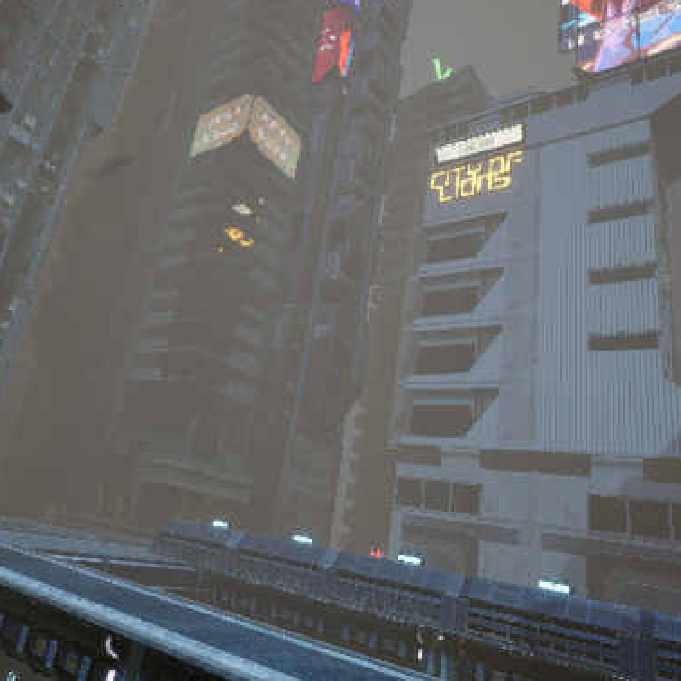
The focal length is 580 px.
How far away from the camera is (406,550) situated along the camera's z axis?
5168 cm

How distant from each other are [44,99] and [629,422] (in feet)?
161

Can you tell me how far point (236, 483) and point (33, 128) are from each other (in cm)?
3379

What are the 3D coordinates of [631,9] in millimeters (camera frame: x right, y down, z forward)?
(28048, -32385, 58635)

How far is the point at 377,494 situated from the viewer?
71005 mm

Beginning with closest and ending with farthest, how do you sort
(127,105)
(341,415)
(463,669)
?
(463,669) < (341,415) < (127,105)

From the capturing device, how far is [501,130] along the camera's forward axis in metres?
61.1

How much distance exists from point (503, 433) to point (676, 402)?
12.6 meters

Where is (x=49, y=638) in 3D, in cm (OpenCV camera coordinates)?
(-704, 717, 1343)

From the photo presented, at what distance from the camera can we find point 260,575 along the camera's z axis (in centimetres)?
2820

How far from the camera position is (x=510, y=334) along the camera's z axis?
53635 mm

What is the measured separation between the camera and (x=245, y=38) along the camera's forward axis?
6465 centimetres

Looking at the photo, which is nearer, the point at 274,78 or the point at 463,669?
the point at 463,669

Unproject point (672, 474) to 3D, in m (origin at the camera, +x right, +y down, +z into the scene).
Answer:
(24.49, 9.94, 46.20)

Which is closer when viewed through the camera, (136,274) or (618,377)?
(618,377)

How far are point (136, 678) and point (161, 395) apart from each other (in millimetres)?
40675

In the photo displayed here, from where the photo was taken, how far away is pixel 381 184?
6751cm

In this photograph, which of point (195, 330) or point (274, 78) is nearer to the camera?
point (195, 330)

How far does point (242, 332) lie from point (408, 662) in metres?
36.7

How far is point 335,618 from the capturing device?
85.2ft

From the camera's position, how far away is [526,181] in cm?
5832

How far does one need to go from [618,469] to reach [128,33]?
52427 millimetres

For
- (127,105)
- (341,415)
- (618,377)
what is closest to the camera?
(618,377)
